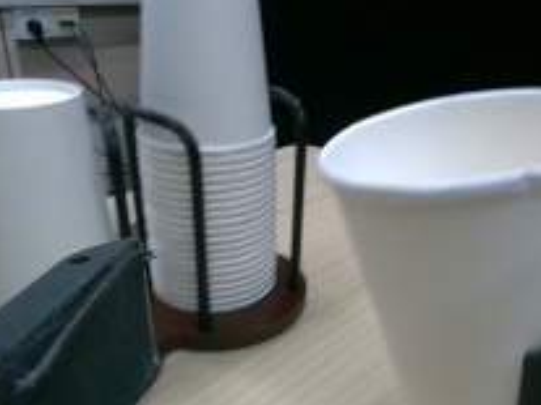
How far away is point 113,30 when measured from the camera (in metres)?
1.638

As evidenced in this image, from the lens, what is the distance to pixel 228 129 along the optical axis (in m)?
0.294

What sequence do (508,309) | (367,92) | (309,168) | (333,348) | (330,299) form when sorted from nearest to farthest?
(508,309) → (333,348) → (330,299) → (309,168) → (367,92)

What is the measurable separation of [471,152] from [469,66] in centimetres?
91.7

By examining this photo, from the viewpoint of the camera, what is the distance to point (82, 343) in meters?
0.076

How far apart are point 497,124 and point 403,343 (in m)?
0.070

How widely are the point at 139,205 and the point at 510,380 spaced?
24.5 centimetres

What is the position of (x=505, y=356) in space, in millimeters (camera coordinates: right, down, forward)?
(55, 36, 126)

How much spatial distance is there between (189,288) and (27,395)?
26.1 cm

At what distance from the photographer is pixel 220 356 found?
0.312 meters

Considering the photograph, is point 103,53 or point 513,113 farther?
point 103,53

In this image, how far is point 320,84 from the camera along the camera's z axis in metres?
1.313

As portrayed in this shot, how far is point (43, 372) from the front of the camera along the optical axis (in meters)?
0.068

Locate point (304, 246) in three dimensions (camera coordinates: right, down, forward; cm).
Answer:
(2.6, 3.3, 42.0)

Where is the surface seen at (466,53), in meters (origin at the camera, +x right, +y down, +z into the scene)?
(0.356, -0.271, 0.994)

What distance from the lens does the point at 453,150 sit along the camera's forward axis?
16.3cm

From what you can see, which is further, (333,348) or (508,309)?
(333,348)

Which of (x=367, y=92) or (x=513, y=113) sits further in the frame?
(x=367, y=92)

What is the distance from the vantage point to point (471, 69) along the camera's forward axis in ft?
3.262

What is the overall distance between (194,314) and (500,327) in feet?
0.749

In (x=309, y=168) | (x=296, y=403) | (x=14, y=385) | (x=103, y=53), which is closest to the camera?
(x=14, y=385)

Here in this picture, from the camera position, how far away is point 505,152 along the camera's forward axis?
0.520 ft

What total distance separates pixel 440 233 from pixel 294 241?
226 millimetres
